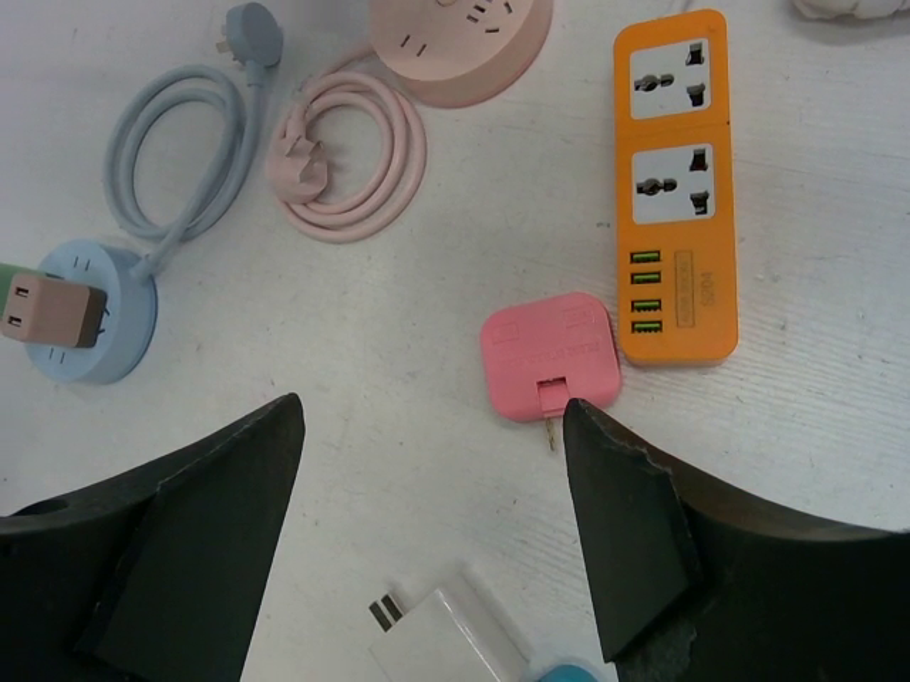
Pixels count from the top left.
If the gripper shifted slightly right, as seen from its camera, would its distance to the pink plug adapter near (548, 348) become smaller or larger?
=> Smaller.
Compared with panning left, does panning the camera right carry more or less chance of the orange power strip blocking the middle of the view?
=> More.
